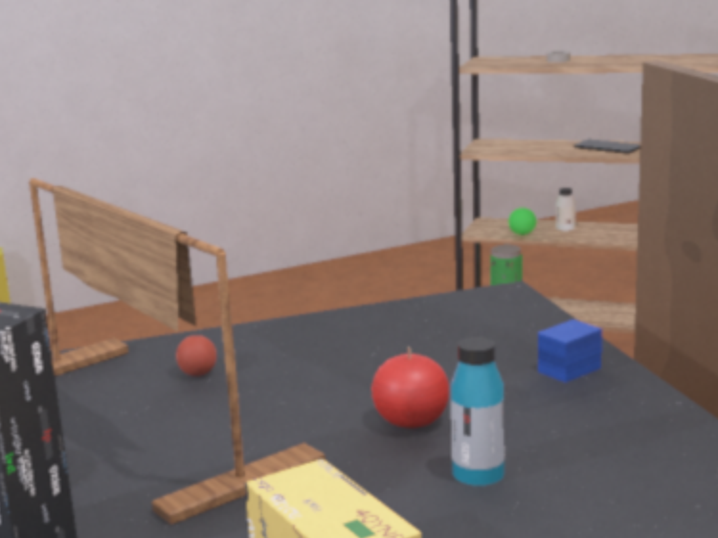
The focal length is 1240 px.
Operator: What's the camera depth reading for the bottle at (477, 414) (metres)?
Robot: Approximately 1.036 metres.
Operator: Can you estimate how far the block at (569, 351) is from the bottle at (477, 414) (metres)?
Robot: Approximately 0.234 metres.
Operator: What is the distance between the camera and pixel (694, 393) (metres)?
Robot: Approximately 1.503 metres.
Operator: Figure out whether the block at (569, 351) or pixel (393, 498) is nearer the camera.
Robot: Pixel (393, 498).
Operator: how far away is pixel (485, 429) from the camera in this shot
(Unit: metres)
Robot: Approximately 1.041 metres.
